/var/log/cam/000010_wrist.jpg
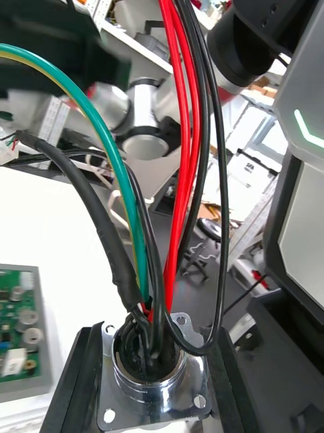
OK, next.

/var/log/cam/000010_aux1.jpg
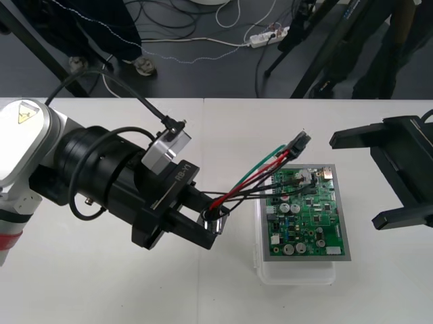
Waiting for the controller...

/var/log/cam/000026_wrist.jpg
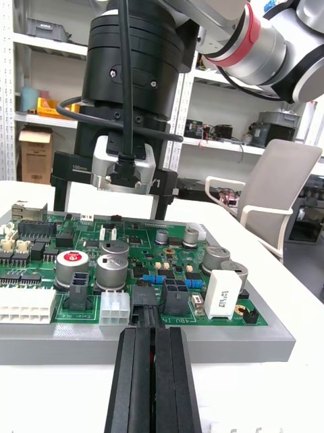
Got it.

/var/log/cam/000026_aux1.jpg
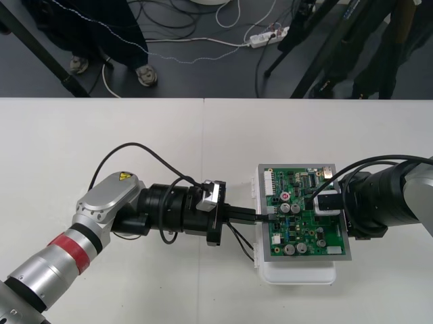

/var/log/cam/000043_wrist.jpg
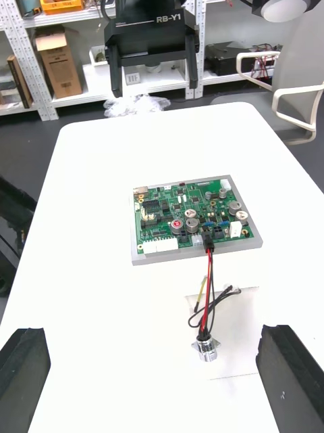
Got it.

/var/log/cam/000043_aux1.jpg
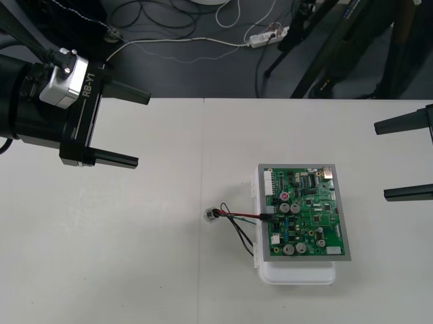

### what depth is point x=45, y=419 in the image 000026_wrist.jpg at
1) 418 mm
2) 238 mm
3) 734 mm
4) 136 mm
4

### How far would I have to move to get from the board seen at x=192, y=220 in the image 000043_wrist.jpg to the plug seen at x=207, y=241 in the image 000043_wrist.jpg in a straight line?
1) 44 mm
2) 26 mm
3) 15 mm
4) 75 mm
1

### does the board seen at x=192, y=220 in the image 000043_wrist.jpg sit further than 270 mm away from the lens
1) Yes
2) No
1

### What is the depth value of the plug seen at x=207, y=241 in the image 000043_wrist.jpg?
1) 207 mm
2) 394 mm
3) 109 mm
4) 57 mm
2

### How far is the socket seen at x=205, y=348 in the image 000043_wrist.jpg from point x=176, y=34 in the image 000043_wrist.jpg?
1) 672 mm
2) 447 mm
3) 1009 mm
2

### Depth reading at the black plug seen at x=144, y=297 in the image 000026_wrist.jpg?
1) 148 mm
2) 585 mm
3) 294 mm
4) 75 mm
1

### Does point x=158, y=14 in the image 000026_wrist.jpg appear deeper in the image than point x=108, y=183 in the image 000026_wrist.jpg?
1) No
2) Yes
2

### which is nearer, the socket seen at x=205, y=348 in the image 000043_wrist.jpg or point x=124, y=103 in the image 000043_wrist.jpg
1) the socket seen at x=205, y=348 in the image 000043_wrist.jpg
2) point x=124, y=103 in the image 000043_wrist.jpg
1

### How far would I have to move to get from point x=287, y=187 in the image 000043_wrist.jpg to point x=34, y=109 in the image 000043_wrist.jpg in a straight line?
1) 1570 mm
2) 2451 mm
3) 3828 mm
2

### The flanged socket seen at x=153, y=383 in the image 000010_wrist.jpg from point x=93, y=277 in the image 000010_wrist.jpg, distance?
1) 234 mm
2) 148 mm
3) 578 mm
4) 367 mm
3

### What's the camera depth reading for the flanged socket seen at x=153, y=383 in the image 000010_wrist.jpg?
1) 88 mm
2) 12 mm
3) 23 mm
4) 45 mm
1

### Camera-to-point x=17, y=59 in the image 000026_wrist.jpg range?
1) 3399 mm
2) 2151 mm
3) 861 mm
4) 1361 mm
2

